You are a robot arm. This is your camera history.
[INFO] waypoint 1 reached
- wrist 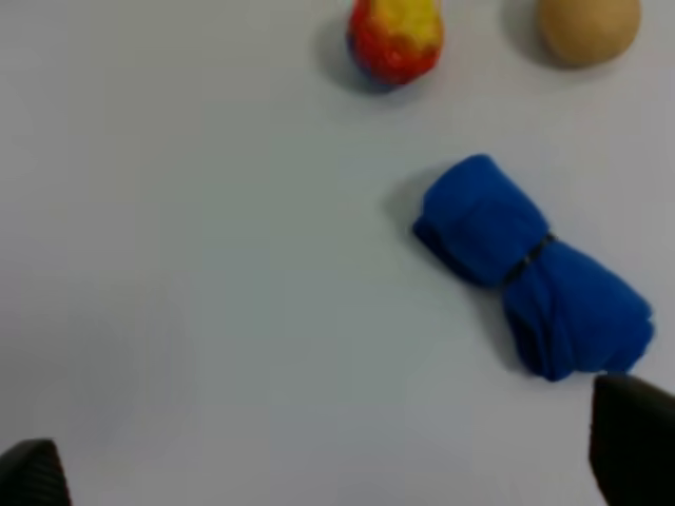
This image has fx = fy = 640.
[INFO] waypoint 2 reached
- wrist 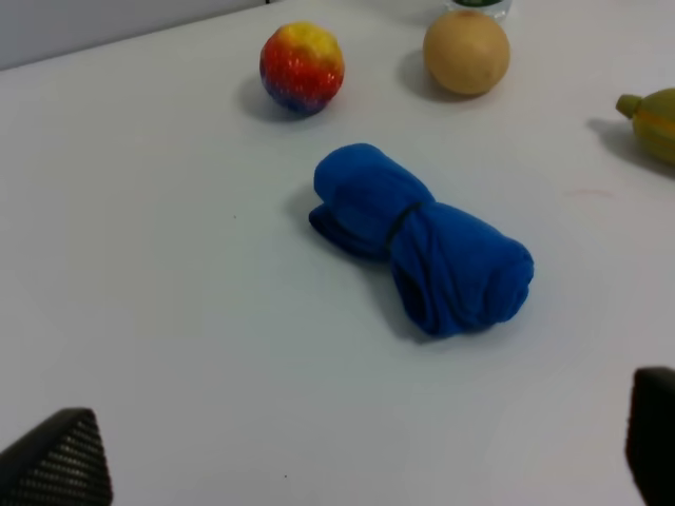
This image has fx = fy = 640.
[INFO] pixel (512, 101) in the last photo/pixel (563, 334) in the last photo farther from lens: Pixel (512, 101) in the last photo.
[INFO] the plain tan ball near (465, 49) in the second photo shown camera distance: 513 millimetres.
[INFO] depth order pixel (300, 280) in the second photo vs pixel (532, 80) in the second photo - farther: Pixel (532, 80) in the second photo.
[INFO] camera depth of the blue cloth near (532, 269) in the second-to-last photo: 397 millimetres.
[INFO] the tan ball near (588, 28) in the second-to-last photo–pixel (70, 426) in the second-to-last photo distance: 452 millimetres.
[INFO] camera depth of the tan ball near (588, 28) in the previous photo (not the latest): 425 millimetres.
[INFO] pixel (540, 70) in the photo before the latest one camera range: 481 millimetres.
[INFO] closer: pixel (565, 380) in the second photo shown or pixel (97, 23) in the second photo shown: Pixel (565, 380) in the second photo shown.
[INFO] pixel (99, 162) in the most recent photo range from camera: 557 millimetres.
